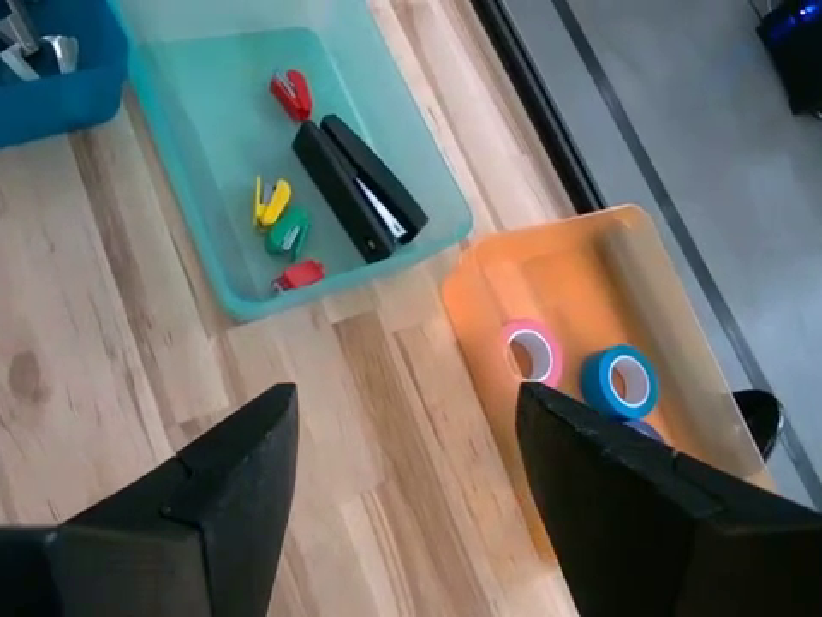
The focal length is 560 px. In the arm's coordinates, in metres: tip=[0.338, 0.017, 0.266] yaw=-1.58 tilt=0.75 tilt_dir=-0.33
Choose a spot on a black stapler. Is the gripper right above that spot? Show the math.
Black stapler: pixel (357, 180)
Where the gripper would land: (255, 479)
Offset right in the image ~ 0.060 m
Offset up in the image ~ 0.220 m
Image right, in the arm's axes = (cos(yaw), sin(yaw)) = (cos(-1.58), sin(-1.58)) = (-0.009, -1.000)
Image up, in the arm's axes = (-sin(yaw), cos(yaw)) = (1.000, -0.009)
Move = offset right * image right + offset up * image up = 0.060 * (-0.009, -1.000) + 0.220 * (1.000, -0.009) = (0.219, -0.062) m
Target = tip + move = (0.338, 0.017) + (0.219, -0.062) = (0.557, -0.045) m
Length of the move = sqrt(0.219**2 + (-0.062)**2) = 0.228 m
Lined up (within 0.02 m)? 0.228 >= 0.02, so no
